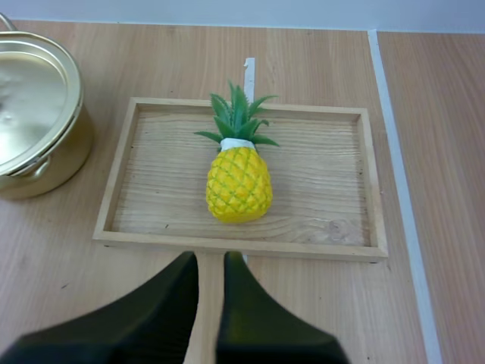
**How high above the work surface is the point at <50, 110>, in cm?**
Approximately 7.0 cm

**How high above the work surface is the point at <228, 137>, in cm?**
Approximately 5.4 cm

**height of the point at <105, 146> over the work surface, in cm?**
Approximately 0.0 cm

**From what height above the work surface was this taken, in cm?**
Approximately 28.3 cm

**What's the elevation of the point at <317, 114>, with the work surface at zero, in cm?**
Approximately 1.8 cm

